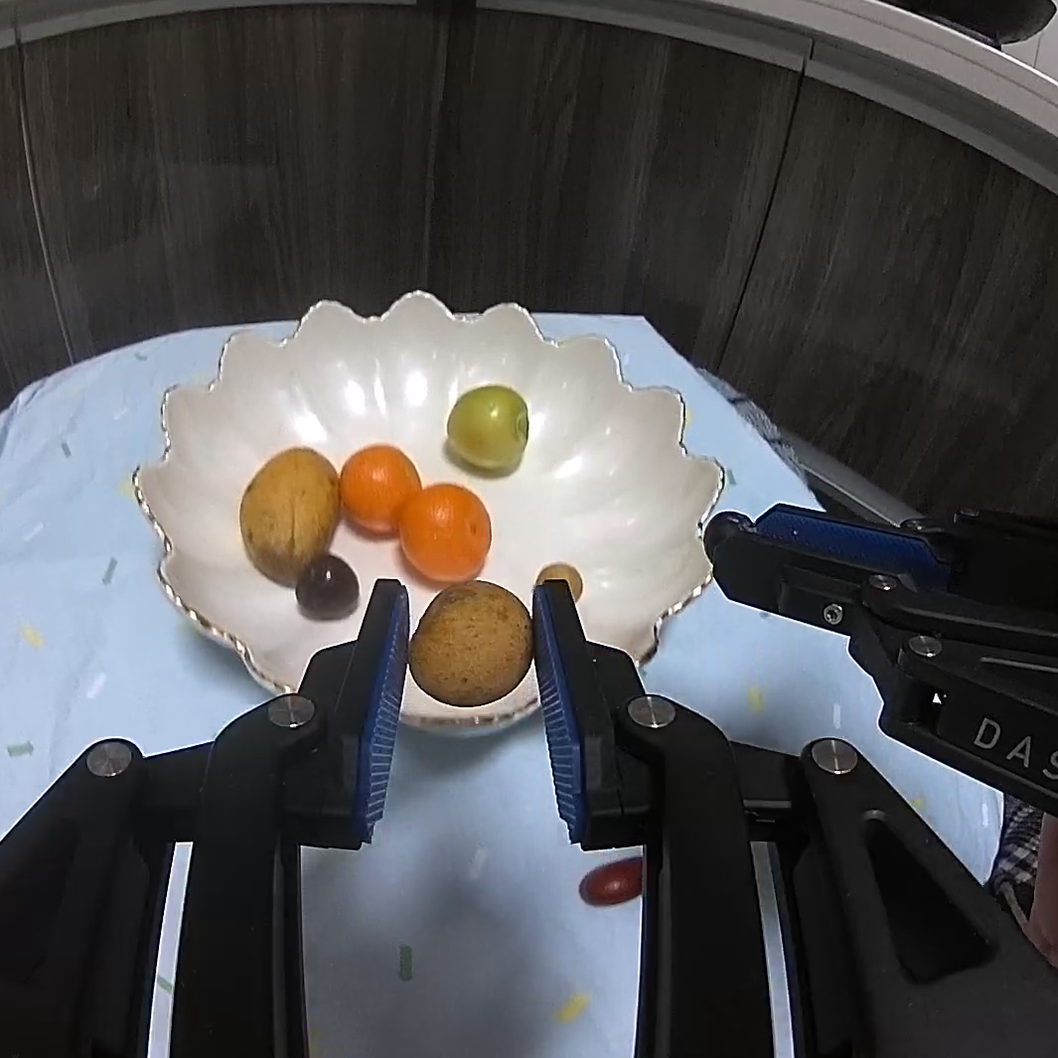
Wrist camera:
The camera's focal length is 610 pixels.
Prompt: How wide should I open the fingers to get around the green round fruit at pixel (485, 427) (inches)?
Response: 1.8 inches

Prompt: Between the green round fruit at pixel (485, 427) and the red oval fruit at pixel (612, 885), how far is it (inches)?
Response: 9.5 inches

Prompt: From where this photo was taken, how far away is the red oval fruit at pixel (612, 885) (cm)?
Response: 18.2 centimeters

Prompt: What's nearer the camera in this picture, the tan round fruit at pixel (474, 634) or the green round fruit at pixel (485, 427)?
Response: The tan round fruit

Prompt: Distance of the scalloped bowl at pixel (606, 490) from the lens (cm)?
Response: 34.6 centimeters

